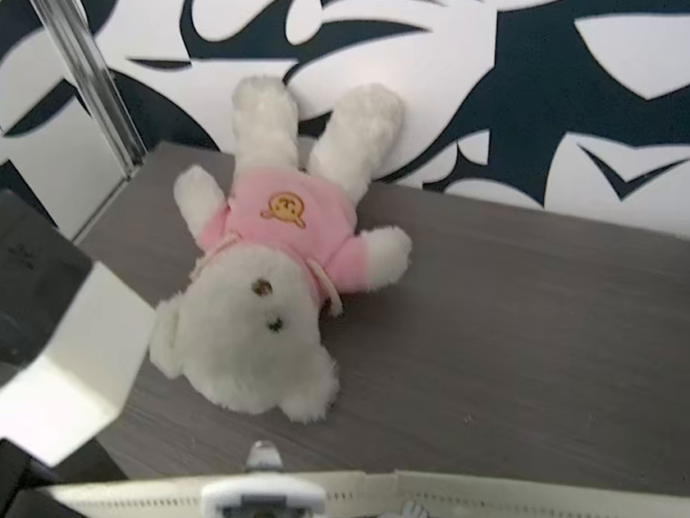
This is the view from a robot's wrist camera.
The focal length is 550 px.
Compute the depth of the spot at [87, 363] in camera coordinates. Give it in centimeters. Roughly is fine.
10
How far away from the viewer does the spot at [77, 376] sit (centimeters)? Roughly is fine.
10
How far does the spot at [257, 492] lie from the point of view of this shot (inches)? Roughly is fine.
3
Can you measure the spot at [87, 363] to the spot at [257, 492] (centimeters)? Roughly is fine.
5
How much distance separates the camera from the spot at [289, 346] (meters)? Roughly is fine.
0.42
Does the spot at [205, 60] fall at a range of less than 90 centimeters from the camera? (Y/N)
Y
